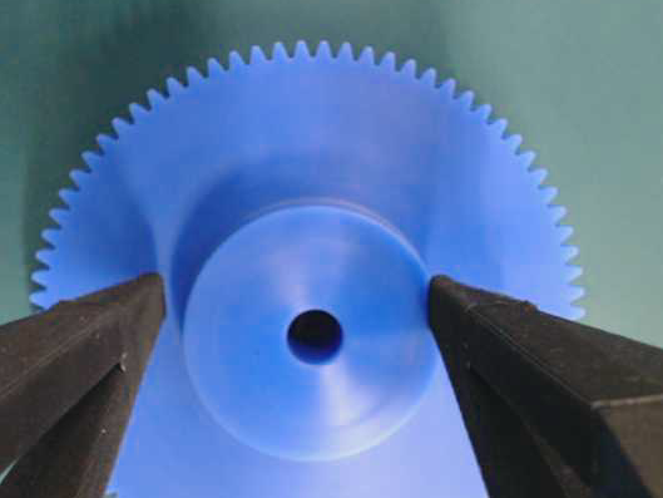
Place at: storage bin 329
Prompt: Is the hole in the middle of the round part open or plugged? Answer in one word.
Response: Open

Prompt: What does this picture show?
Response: A blue gear with a raised round hub and a central hole sits between two dark gripper fingers against a green background.

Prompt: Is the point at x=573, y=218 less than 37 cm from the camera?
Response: Yep.

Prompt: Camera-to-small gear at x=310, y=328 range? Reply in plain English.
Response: The small gear at x=310, y=328 lies at roughly 17.4 cm from the camera.

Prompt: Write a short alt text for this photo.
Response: A blue toothed wheel seen from above between two dark gripper jaws.

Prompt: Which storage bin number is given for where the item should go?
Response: The item should go in storage bin 329.

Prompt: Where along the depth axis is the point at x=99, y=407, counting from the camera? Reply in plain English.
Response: The camera's distance to the point at x=99, y=407 comes out to 13.4 cm.

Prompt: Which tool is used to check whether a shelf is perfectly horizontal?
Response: A spirit level

